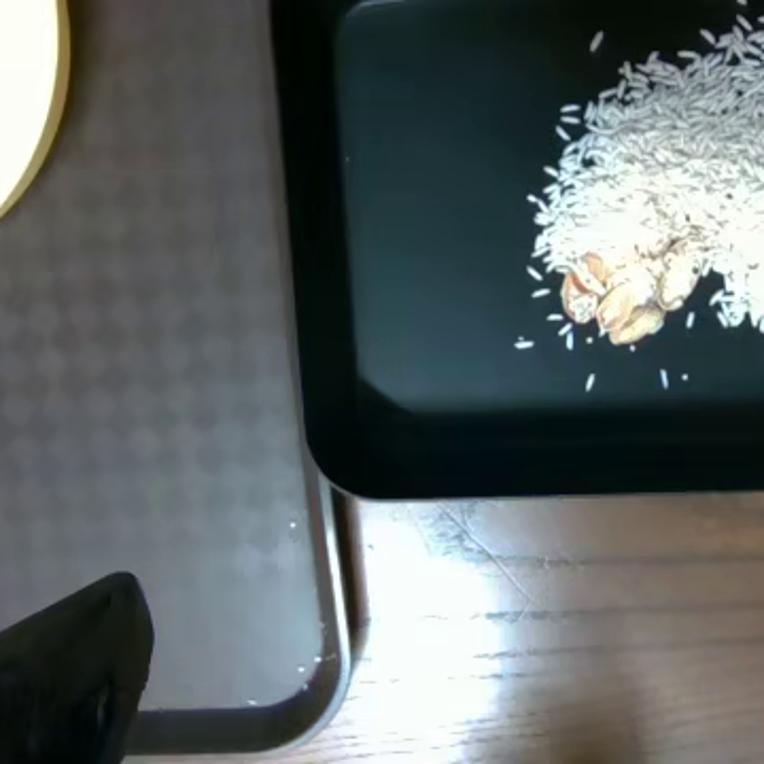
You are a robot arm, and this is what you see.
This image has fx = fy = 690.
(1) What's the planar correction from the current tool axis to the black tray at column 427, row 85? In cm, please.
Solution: left by 1.9 and up by 6.4
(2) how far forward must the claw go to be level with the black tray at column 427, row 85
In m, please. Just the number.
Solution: 0.202
